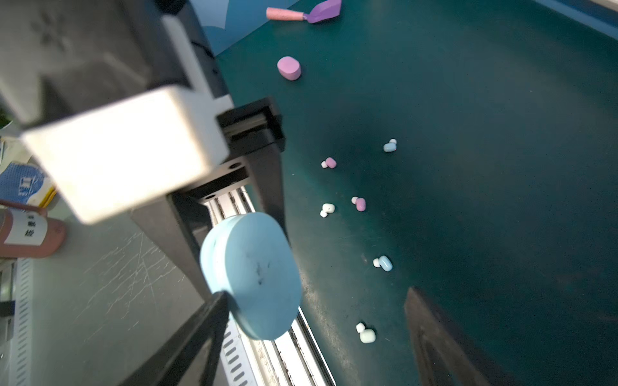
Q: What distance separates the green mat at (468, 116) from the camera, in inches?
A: 15.7
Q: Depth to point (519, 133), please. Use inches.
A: 14.5
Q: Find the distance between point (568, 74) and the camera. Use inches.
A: 15.3
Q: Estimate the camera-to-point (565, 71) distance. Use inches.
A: 15.4
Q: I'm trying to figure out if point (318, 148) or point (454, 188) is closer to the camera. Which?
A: point (454, 188)
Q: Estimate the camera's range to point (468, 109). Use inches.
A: 15.9
